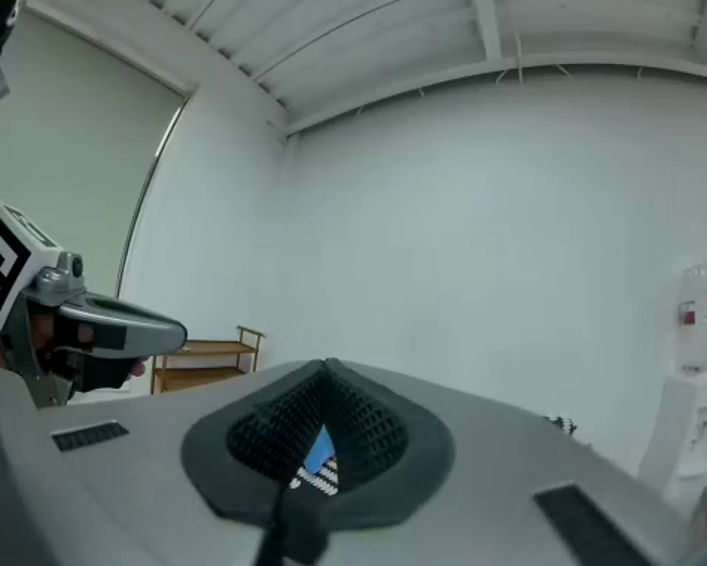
<question>For this image, is the surface at <433, 371> less than 8 feet away from the camera?</question>
<answer>yes</answer>
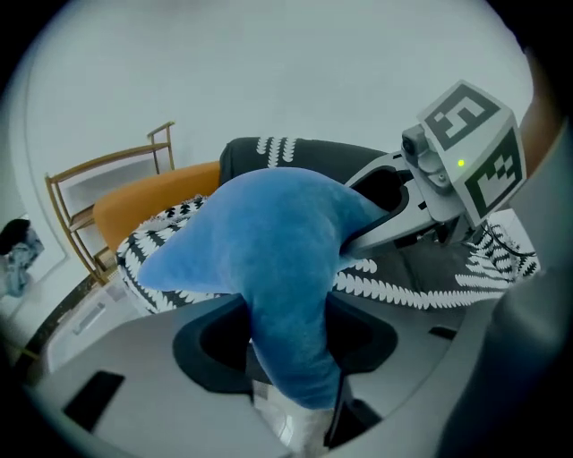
<question>For this image, is the surface at <278, 313> less than 0.54 feet away from the camera?</question>
<answer>yes</answer>
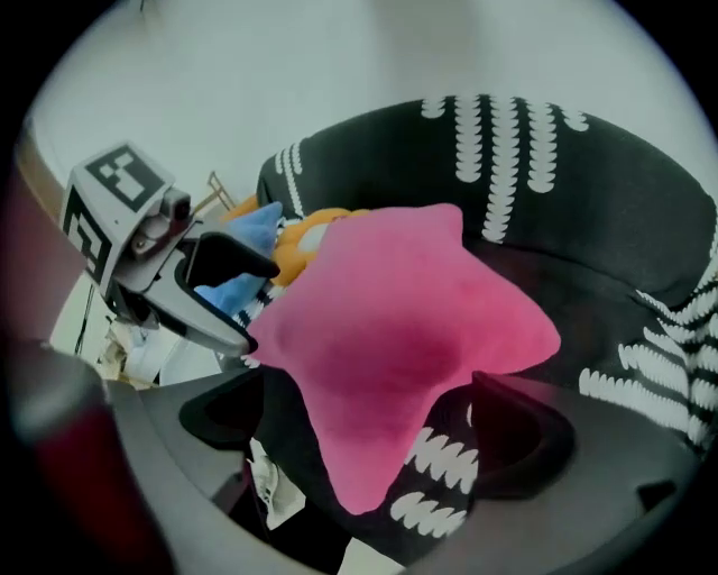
<question>For this image, is the surface at <247, 284> less than 2 feet away from the camera?</question>
<answer>yes</answer>
